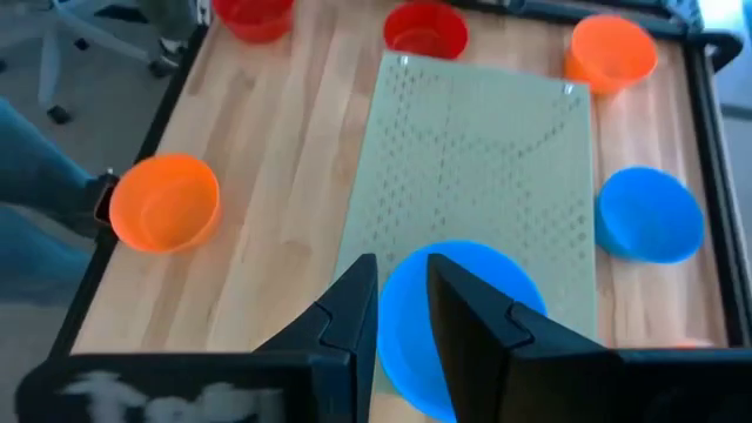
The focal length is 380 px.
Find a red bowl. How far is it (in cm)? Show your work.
Position in the image: (424, 25)
Edges: (386, 21), (467, 34)
Span in pixels = √((467 - 386)² + (34 - 21)²) = 82 px
Real span ≈ 12.0 cm
Distance from the camera = focal length × real span / span in pixels = 380 × 12.0 / 82 = 55.6 cm
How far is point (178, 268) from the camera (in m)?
0.45
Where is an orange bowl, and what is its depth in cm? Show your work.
Position in the image: (166, 195)
Edges: (165, 155), (165, 252)
Span in pixels = 252 - 155 = 97 px
Real span ≈ 11.3 cm
Distance from the camera = focal length × real span / span in pixels = 380 × 11.3 / 97 = 44.3 cm
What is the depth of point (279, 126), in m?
0.52
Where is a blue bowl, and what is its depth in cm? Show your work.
Position in the image: (649, 215)
Edges: (649, 168), (649, 261)
Span in pixels = 261 - 168 = 93 px
Real span ≈ 11.3 cm
Distance from the camera = focal length × real span / span in pixels = 380 × 11.3 / 93 = 46.2 cm
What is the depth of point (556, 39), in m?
0.59
